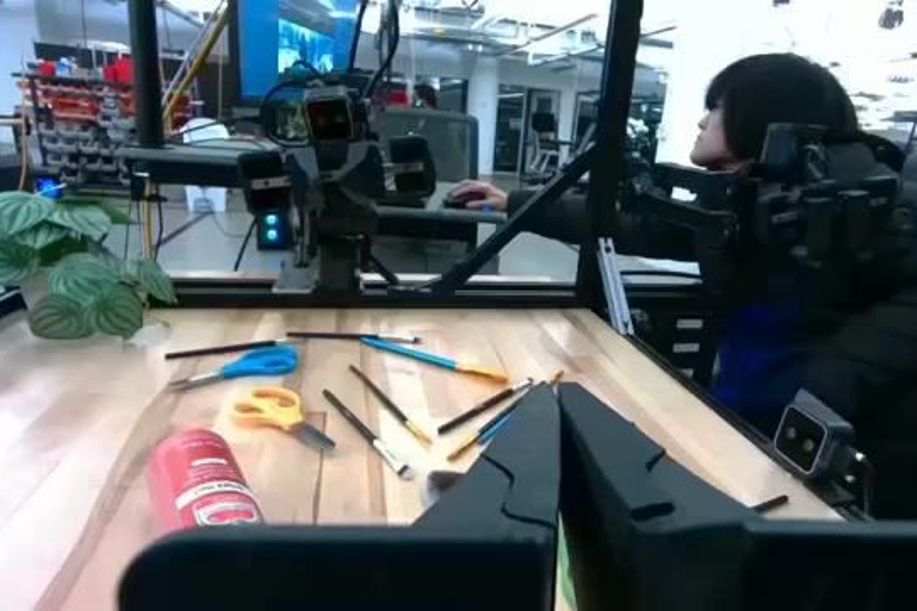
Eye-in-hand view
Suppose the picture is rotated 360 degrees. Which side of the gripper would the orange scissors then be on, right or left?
Left.

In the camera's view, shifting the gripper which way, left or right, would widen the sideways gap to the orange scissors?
Right.

